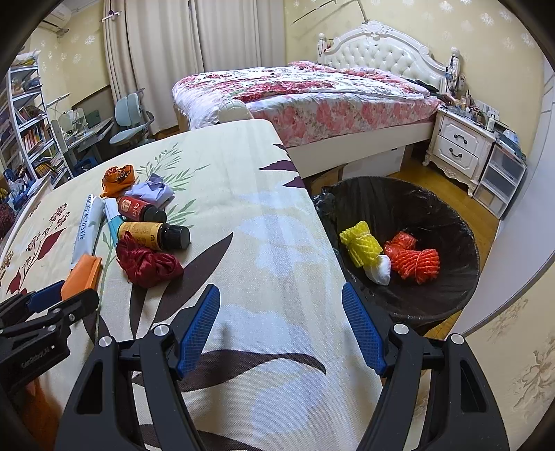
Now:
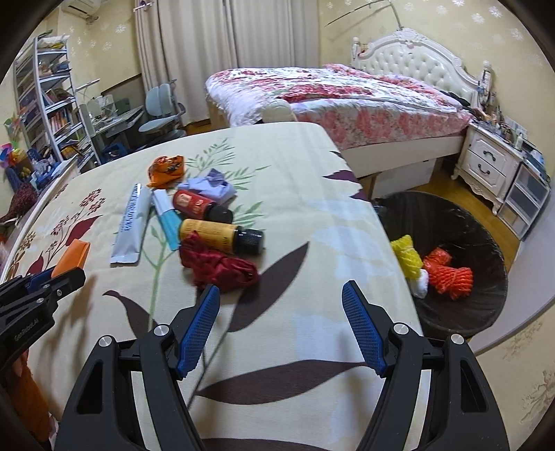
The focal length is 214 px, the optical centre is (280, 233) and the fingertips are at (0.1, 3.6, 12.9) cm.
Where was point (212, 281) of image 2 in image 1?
[138, 276]
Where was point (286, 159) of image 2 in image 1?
[226, 156]
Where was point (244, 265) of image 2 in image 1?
[166, 259]
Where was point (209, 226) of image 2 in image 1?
[140, 226]
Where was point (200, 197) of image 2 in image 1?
[138, 201]
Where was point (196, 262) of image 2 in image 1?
[127, 260]
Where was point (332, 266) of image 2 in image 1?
[254, 255]
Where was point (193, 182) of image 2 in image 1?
[136, 188]
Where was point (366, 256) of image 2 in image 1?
[293, 243]
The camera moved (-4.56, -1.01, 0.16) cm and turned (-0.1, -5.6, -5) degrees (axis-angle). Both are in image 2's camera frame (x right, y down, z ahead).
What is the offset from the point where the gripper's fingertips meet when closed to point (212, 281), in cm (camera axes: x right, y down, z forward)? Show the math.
In image 1: (138, 276)
Lens distortion: too large to triangulate
Depth ≈ 13.5 cm
Right of the camera ≈ -4.5 cm
Down from the camera ≈ 3.2 cm
Offset = (right, down, depth) - fingertips = (-4.5, 3.2, 13.5) - (0.1, 3.6, 12.9) = (-4.6, -0.4, 0.6) cm
Would the fingertips close on that exact spot? maybe
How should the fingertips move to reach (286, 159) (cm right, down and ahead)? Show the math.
In image 1: (226, 156)
Lens distortion: too large to triangulate
Depth ≈ 27.8 cm
Right of the camera ≈ 0.9 cm
Down from the camera ≈ -10.1 cm
Offset = (right, down, depth) - fingertips = (0.9, -10.1, 27.8) - (0.1, 3.6, 12.9) = (0.8, -13.7, 14.9) cm
Would the fingertips close on that exact spot? no
